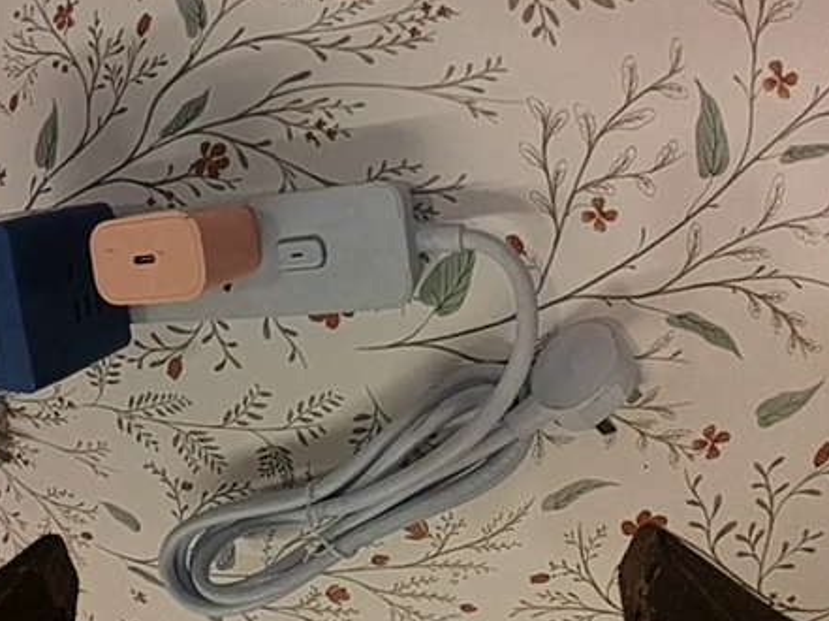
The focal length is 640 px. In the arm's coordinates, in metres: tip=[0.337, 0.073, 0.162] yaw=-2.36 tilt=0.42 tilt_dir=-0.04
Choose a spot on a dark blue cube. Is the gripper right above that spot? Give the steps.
Dark blue cube: at (19, 318)
Going straight down, the gripper lands at: (462, 330)
Gap right in the picture: about -0.130 m
Gap up in the picture: about 0.018 m
Picture right, in the arm's axes = (cos(yaw), sin(yaw)) = (cos(-2.36), sin(-2.36)) = (-0.710, -0.704)
Picture up, in the arm's axes = (-sin(yaw), cos(yaw)) = (0.704, -0.710)
Move = gap right * picture right + gap up * picture up = -0.130 * (-0.710, -0.704) + 0.018 * (0.704, -0.710) = (0.105, 0.079) m
Goal = tip + move = (0.337, 0.073) + (0.105, 0.079) = (0.442, 0.152) m
Length of the move = sqrt(0.105^2 + 0.079^2) = 0.131 m
Lined up (within 0.02 m)? 0.131 >= 0.02, so no
